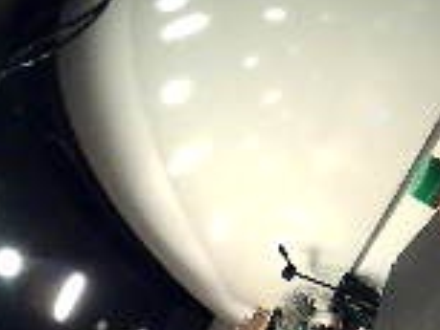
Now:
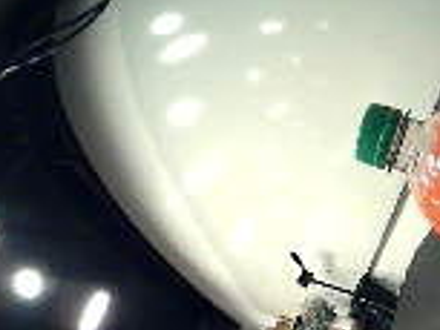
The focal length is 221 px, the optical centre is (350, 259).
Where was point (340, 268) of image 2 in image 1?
[324, 263]
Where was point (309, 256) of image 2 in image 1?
[295, 250]
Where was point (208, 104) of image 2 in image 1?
[208, 89]
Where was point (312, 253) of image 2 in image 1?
[298, 247]
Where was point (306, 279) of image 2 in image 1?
[290, 273]
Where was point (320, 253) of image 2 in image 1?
[307, 248]
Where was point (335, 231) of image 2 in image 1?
[322, 226]
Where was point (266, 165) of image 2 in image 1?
[260, 155]
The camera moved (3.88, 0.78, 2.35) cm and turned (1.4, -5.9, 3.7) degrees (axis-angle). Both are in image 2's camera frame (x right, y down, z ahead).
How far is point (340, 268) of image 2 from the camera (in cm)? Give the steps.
Same point in image 1: (324, 263)
Lens distortion: small
With the camera's turn undone = (324, 263) rotated by (-1.4, 5.9, -3.7) degrees = (347, 269)
Parallax in x = 347 - 340 = 7 px, too small to triangulate
Depth ~ 128.5 cm
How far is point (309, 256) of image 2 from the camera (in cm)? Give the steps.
Same point in image 1: (295, 250)
Lens distortion: small
With the camera's turn undone = (295, 250) rotated by (-1.4, 5.9, -3.7) degrees = (318, 258)
Parallax in x = 318 - 309 = 9 px, too small to triangulate
Depth ~ 130.2 cm
